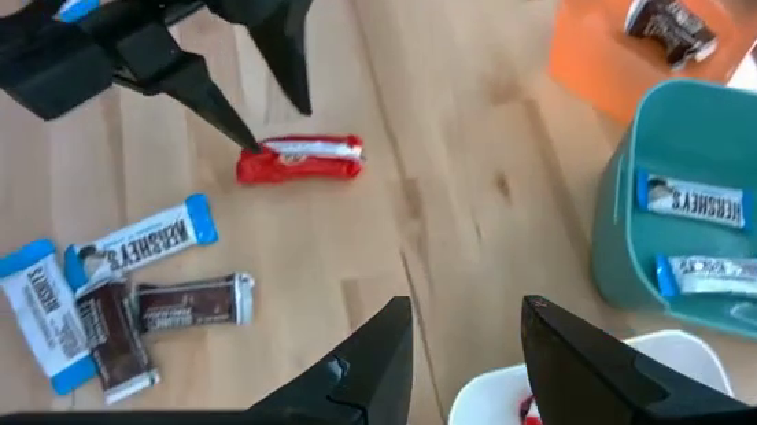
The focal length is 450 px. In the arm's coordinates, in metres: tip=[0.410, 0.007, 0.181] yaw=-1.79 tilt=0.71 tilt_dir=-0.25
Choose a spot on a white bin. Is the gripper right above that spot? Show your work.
White bin: pixel (480, 399)
Where the gripper would land: (444, 374)
Offset right in the image ≈ 0.022 m
Offset up in the image ≈ -0.016 m
Image right, in the arm's axes = (cos(yaw), sin(yaw)) = (cos(-1.79), sin(-1.79)) = (-0.217, -0.976)
Image up, in the arm's axes = (-sin(yaw), cos(yaw)) = (0.976, -0.217)
Move = offset right × image right + offset up × image up = 0.022 × (-0.217, -0.976) + (-0.016) × (0.976, -0.217) = (-0.020, -0.018) m
New position = tip + move = (0.410, 0.007) + (-0.020, -0.018) = (0.390, -0.011) m
Length of the move = √((-0.020)² + (-0.018)²) = 0.027 m
Lined up (within 0.02 m)? 0.027 ≥ 0.02, so no
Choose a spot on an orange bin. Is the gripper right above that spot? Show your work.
Orange bin: pixel (590, 62)
Where the gripper would land: (444, 374)
Offset right in the image ≈ 0.105 m
Offset up in the image ≈ 0.215 m
Image right, in the arm's axes = (cos(yaw), sin(yaw)) = (cos(-1.79), sin(-1.79)) = (-0.217, -0.976)
Image up, in the arm's axes = (-sin(yaw), cos(yaw)) = (0.976, -0.217)
Move = offset right × image right + offset up × image up = 0.105 × (-0.217, -0.976) + 0.215 × (0.976, -0.217) = (0.187, -0.149) m
New position = tip + move = (0.410, 0.007) + (0.187, -0.149) = (0.597, -0.142) m
Length of the move = √(0.187² + (-0.149)²) = 0.239 m
Lined up (within 0.02 m)? 0.239 ≥ 0.02, so no
